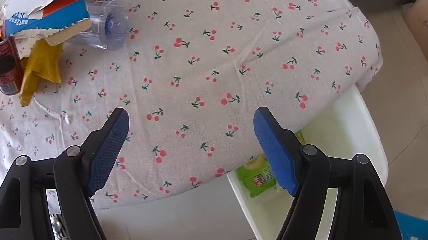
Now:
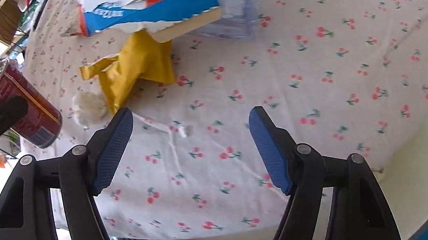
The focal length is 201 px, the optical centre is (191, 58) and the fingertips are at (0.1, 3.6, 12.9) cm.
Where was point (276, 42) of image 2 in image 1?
[137, 51]
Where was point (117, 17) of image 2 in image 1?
[24, 25]
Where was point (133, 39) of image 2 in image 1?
[36, 43]
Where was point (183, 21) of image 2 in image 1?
[64, 29]
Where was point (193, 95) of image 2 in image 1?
[75, 91]
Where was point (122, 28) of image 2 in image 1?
[26, 33]
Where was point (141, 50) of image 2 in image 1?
[40, 53]
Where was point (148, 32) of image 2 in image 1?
[44, 38]
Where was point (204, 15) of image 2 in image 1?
[78, 24]
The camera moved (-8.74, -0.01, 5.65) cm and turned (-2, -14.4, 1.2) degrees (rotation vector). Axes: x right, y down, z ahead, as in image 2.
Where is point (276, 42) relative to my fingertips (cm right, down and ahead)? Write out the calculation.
Same point in image 1: (137, 51)
Lens distortion: too large to triangulate
Estimated depth ≈ 18.4 cm
Right of the camera ≈ 8.3 cm
Down from the camera ≈ -1.5 cm
From the fingertips = (right, down, depth) - fingertips = (8.3, -1.5, 18.4) - (0.1, 3.6, 12.9) = (8.2, -5.1, 5.5) cm
Between the fingers? no
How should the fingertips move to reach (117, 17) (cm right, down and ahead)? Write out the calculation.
Same point in image 1: (24, 25)
Lens distortion: too large to triangulate
Estimated depth ≈ 16.1 cm
Right of the camera ≈ -6.4 cm
Down from the camera ≈ -3.5 cm
From the fingertips = (right, down, depth) - fingertips = (-6.4, -3.5, 16.1) - (0.1, 3.6, 12.9) = (-6.5, -7.1, 3.2) cm
Between the fingers? no
